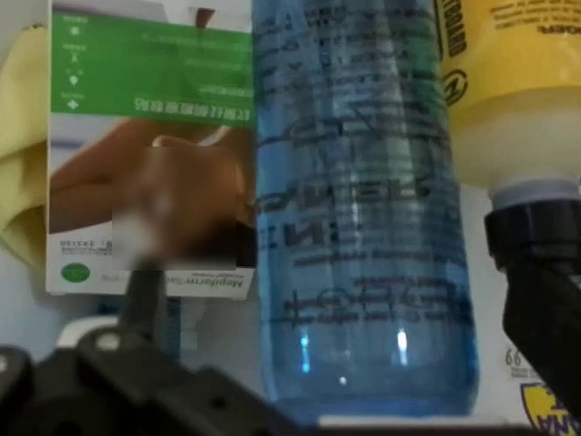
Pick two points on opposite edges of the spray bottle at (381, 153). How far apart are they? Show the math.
True size ≈ 4.3 cm
Edge pixels: (257, 161), (449, 150)
Size in the image = √((449 - 257)² + (161 - 150)²) = 192 px
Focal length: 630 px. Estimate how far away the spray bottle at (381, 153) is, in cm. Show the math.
Distance from the camera = focal length × true size / size in the image = 630 × 4.3 / 192 = 14.1 cm
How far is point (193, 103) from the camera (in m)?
0.235
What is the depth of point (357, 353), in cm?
12.4
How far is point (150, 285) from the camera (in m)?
0.137
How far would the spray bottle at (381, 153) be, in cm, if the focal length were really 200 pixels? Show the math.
Distance from the camera = focal length × true size / size in the image = 200 × 4.3 / 192 = 4.5 cm
